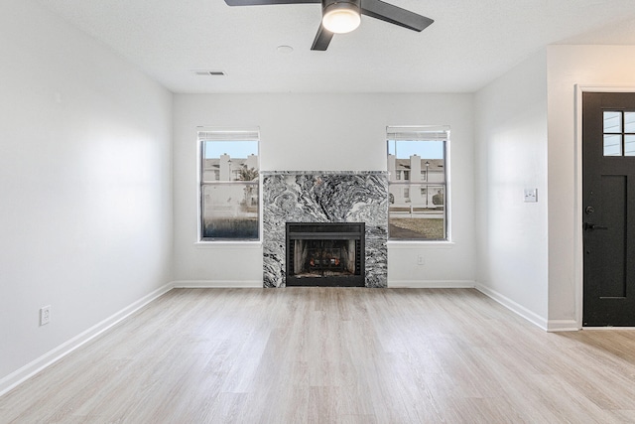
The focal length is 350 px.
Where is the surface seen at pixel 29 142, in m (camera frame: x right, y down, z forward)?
(-1.97, -0.47, 2.41)

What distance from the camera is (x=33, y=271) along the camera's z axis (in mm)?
2441

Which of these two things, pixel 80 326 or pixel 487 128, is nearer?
pixel 80 326

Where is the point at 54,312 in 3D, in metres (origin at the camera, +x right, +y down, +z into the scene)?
(-1.97, 0.75, 2.63)

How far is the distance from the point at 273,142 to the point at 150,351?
2.95 m

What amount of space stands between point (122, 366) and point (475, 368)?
8.23 feet

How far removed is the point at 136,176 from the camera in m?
3.83

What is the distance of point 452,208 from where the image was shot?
189 inches

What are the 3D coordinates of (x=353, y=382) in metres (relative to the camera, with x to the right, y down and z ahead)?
(0.23, 1.10, 2.28)

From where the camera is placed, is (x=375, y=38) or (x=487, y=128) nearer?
(x=375, y=38)

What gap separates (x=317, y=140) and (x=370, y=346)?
2851 millimetres

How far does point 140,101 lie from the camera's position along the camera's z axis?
12.9ft

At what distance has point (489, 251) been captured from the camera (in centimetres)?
439

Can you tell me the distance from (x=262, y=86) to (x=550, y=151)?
326cm

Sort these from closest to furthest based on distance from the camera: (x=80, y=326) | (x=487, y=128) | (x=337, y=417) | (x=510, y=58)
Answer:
(x=337, y=417), (x=80, y=326), (x=510, y=58), (x=487, y=128)

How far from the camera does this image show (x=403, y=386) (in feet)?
7.32

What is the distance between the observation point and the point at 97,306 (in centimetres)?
316

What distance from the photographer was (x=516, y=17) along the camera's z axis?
275 centimetres

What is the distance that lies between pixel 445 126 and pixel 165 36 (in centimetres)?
353

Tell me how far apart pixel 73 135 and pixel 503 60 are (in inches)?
160

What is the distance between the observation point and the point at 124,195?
3.59 m

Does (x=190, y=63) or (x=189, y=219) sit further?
(x=189, y=219)

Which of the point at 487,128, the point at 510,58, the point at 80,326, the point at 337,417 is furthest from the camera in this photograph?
the point at 487,128
